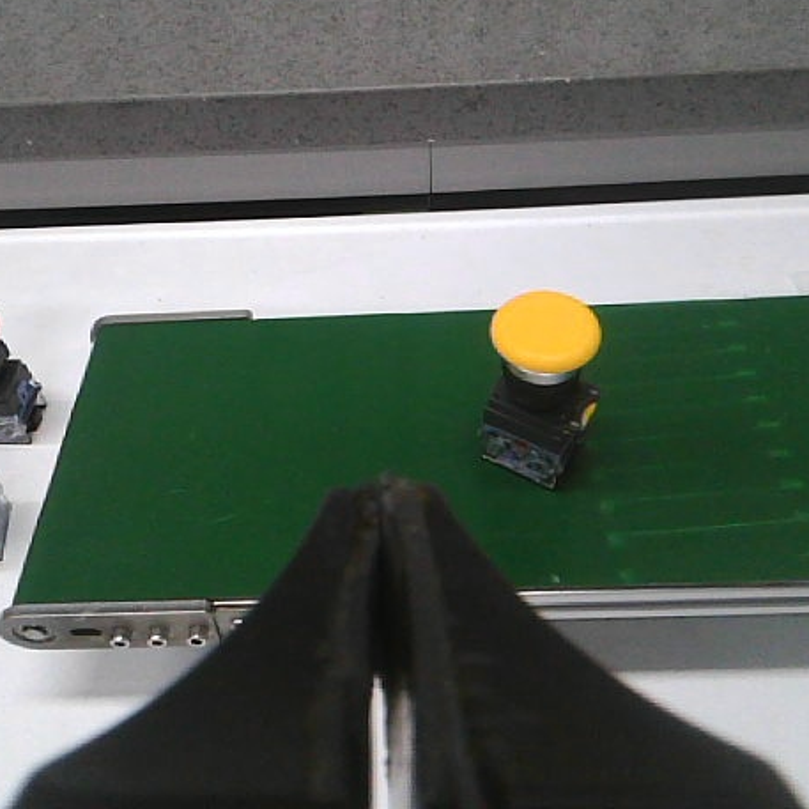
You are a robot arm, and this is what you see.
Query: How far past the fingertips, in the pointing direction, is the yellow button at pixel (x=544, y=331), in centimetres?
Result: approx. 20.6 cm
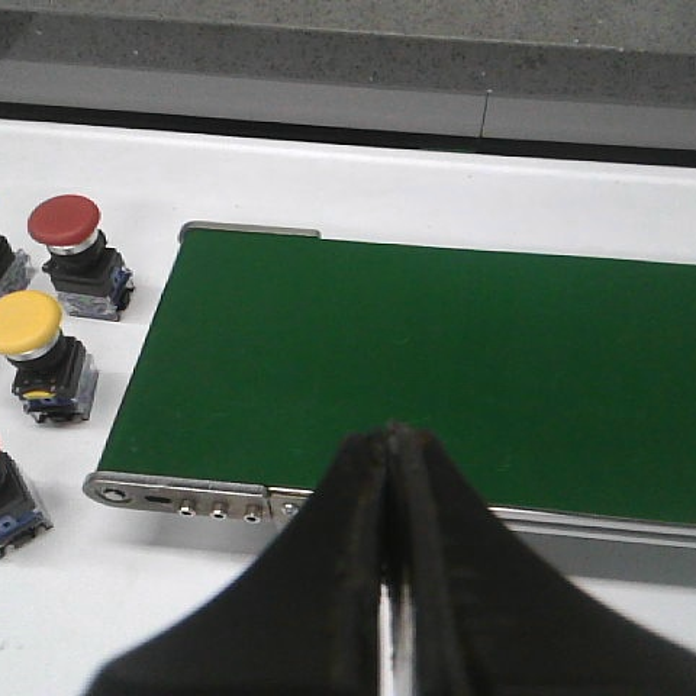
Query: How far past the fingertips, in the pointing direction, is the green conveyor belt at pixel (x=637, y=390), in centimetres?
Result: approx. 20.7 cm
